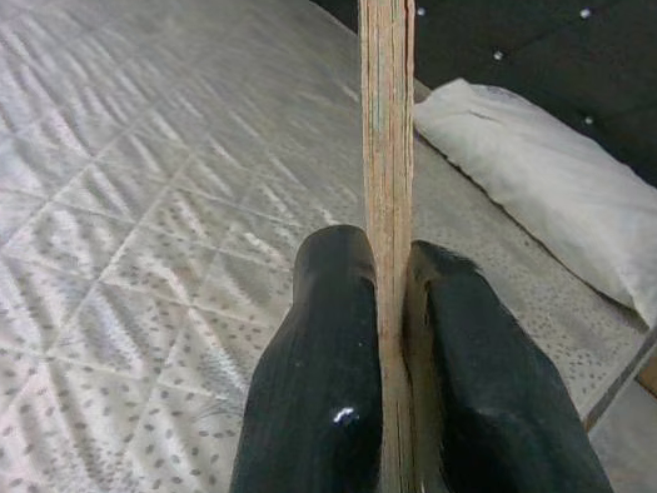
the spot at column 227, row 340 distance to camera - 20.9 inches.
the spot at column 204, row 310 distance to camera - 21.6 inches.
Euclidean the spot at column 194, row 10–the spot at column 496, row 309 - 50.0 inches.
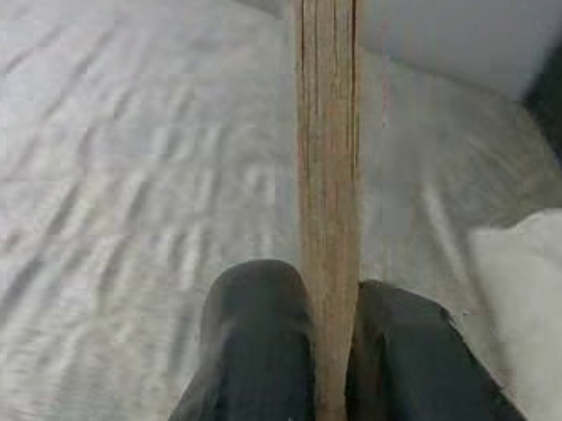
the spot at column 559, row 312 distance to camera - 25.5 inches.
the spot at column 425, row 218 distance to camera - 36.6 inches.
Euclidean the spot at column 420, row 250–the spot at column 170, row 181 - 12.7 inches.
